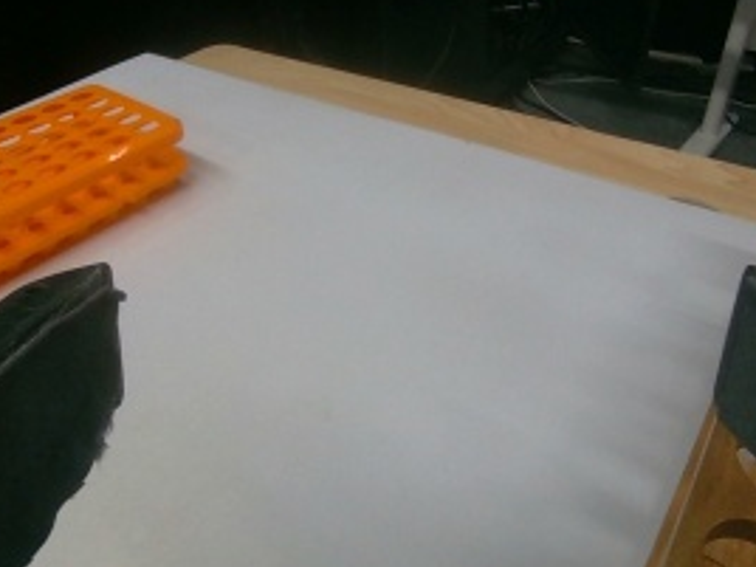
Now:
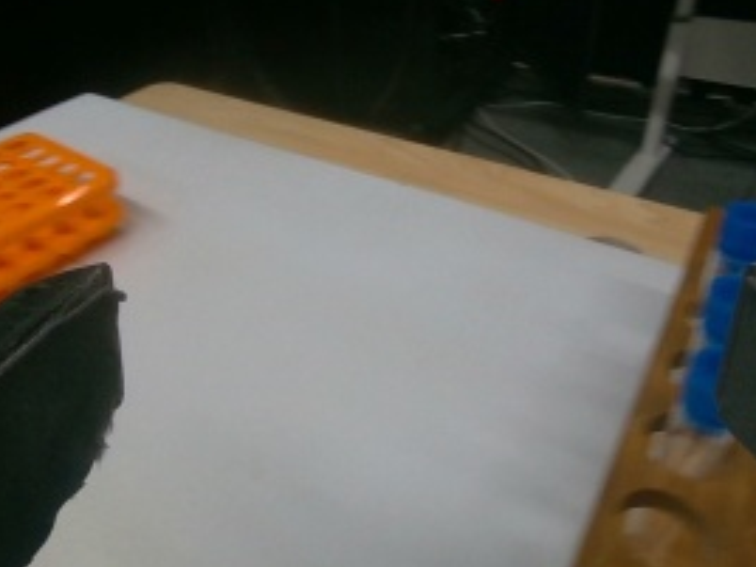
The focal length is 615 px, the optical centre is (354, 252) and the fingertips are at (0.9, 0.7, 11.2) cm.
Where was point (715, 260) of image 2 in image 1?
out of view
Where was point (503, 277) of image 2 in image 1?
[576, 234]
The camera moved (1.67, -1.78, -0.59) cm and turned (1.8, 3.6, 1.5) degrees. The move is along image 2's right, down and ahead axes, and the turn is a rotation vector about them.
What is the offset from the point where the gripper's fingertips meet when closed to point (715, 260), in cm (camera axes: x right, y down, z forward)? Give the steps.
In image 1: out of view, so can't triangulate
Depth ~ 20.4 cm
Right of the camera = (x - centre x) * depth / focal length = (715 - 354) * 20.4 / 615 = 12.0 cm
Down from the camera = (y - centre y) * depth / focal length = (260 - 252) * 20.4 / 615 = 0.3 cm
Offset = (right, down, depth) - fingertips = (12.0, 0.3, 20.4) - (0.9, 0.7, 11.2) = (11.1, -0.4, 9.2) cm
Between the fingers? no
